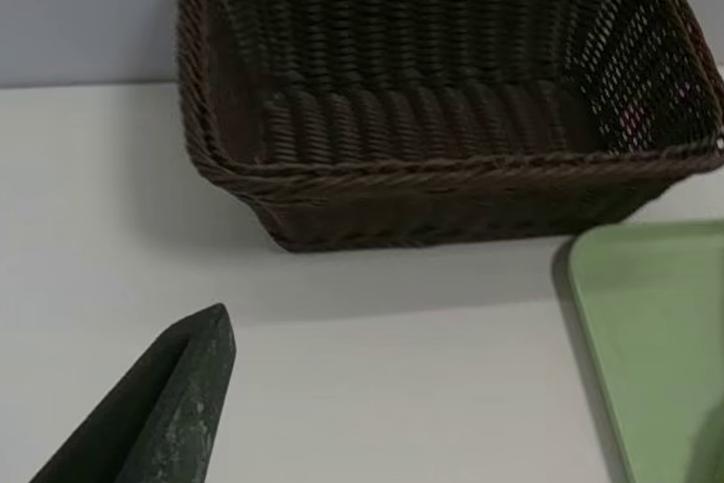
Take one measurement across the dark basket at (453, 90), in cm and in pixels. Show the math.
True size ≈ 29.5 cm
Opposite edges: (182, 97), (717, 72)
Size in the image = √((717 − 182)² + (97 − 72)²) = 536 px
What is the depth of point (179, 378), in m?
0.103
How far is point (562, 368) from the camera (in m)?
0.465
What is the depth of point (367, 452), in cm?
42.4
